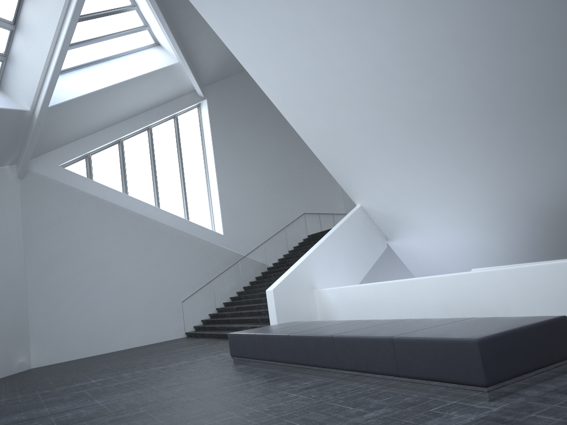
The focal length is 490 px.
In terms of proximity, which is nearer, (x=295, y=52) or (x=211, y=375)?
(x=211, y=375)

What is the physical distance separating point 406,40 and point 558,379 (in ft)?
21.3

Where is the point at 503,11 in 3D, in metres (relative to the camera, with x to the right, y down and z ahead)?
(3.36, -3.08, 7.51)

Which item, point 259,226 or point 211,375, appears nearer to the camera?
point 211,375

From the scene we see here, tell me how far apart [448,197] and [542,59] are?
5.78 m

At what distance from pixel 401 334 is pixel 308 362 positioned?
1.87 meters

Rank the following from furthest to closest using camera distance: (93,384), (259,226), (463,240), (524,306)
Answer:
(259,226) → (463,240) → (93,384) → (524,306)

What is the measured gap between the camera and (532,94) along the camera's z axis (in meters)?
8.58

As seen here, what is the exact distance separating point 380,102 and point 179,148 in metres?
10.8

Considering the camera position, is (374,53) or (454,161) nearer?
(374,53)

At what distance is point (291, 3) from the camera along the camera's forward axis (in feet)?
33.1

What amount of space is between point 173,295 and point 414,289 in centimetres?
1014

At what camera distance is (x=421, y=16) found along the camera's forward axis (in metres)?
8.48

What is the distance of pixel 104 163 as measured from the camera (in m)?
17.6

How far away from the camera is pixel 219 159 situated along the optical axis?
20.7m

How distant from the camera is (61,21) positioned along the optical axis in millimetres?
12010

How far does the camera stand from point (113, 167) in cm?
1777

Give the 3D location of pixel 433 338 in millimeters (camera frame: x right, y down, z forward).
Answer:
(1523, 1286, 4992)

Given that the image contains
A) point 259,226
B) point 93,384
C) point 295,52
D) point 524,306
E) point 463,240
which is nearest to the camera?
point 524,306

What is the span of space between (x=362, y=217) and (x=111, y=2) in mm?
10441

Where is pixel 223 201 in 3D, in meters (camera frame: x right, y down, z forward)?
(-2.49, -0.45, 20.37)

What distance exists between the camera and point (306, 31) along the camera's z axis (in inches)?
417

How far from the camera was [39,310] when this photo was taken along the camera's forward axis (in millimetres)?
14452
